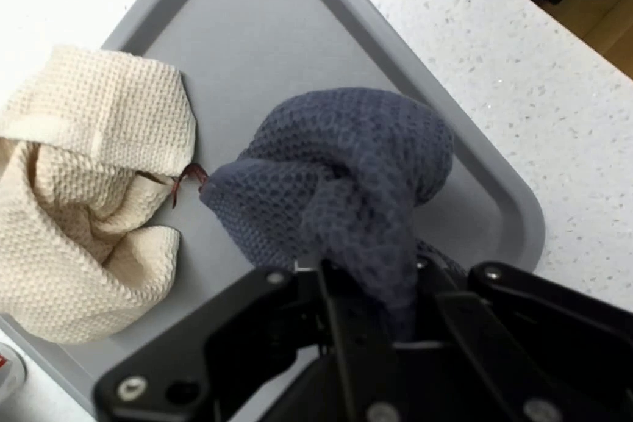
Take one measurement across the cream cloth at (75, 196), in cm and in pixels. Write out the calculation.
Real size ≈ 21.0 cm
Edges: (45, 339), (106, 51)
Size in the image = √((106 - 45)² + (339 - 51)²) = 294 px
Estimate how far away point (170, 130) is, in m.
0.30
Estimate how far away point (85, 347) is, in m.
0.41
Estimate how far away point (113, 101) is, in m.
0.28
